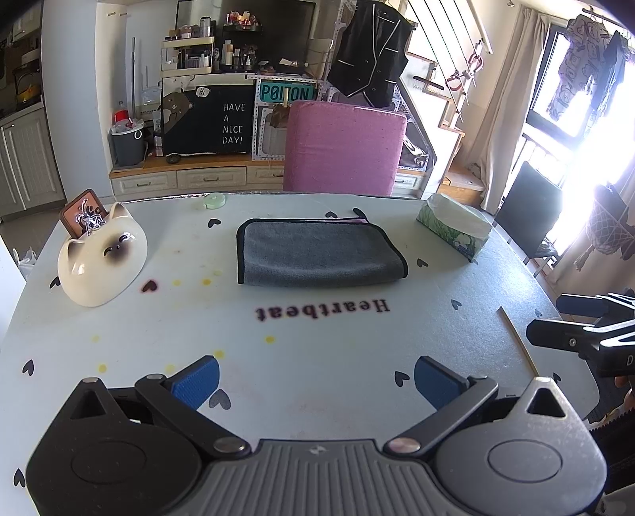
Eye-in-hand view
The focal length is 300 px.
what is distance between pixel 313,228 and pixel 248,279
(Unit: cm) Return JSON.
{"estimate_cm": 20.2}
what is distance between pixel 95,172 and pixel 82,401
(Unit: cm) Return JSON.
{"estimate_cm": 216.9}
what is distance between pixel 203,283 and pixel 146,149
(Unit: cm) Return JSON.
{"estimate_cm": 186.4}
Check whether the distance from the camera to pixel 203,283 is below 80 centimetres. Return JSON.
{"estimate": true}
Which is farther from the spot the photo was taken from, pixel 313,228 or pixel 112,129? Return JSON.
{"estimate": "pixel 112,129"}
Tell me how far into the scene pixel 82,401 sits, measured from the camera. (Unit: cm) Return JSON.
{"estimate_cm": 6.9}
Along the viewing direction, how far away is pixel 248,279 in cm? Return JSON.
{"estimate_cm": 45.3}
